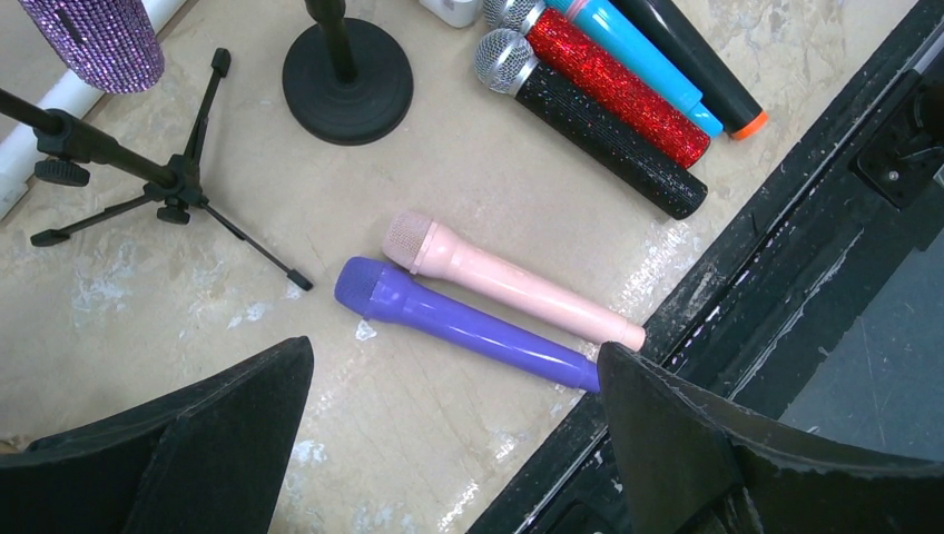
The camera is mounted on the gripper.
Prompt: How far forward must the end effector still travel before its fingertips come level with the purple microphone at pixel column 468, row 326?
[1] 1.8 cm
[2] 3.5 cm
[3] 14.2 cm
[4] 7.1 cm
Response: [3]

